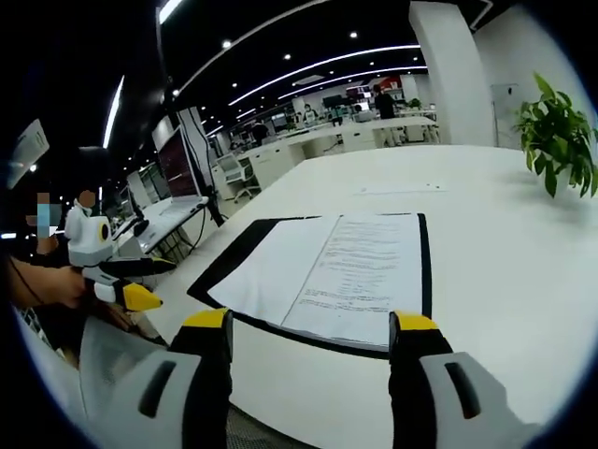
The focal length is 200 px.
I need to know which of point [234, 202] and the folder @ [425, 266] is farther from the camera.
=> point [234, 202]
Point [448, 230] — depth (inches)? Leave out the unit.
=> 12.5
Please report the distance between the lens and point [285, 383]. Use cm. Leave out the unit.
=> 18.4
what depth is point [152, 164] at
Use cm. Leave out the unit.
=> 416.9
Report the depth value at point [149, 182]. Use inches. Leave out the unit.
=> 169.6
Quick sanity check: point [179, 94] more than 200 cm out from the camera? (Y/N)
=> Y
